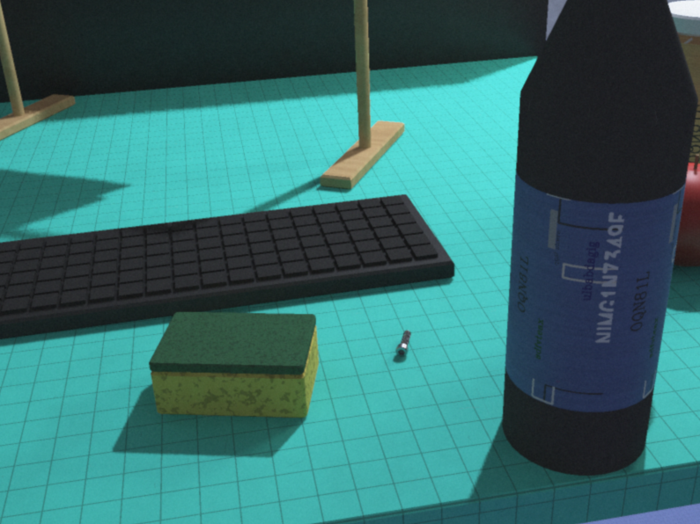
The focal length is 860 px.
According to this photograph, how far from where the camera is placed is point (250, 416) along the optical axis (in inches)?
19.21

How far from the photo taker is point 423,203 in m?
0.74

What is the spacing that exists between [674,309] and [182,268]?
33.9cm

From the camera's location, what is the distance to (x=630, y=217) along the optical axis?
369 millimetres

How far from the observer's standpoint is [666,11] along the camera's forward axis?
0.35 m

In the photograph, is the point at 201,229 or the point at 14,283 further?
the point at 201,229

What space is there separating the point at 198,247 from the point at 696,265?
1.184 feet

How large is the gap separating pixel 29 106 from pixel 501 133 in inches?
21.29

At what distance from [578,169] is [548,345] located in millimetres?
91

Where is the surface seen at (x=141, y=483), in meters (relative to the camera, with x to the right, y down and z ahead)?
(-0.107, 0.114, 0.443)

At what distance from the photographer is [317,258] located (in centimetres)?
62.5

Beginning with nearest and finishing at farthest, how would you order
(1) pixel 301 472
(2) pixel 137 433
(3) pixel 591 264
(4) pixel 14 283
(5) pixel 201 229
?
(3) pixel 591 264 → (1) pixel 301 472 → (2) pixel 137 433 → (4) pixel 14 283 → (5) pixel 201 229

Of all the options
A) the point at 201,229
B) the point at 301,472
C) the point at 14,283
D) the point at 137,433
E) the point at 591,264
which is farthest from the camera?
the point at 201,229

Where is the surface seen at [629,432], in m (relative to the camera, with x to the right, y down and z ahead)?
(0.139, 0.085, 0.429)

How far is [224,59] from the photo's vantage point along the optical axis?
3.563 ft

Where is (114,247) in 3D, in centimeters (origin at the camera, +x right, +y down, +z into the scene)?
(-17.8, -1.1, 65.1)

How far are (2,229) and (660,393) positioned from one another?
53.7cm

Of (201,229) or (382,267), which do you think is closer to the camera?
(382,267)

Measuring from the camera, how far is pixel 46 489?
442 millimetres

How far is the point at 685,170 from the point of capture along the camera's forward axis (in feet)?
1.24

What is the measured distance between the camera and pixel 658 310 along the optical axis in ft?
1.32

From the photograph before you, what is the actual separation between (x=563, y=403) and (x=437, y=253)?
220mm
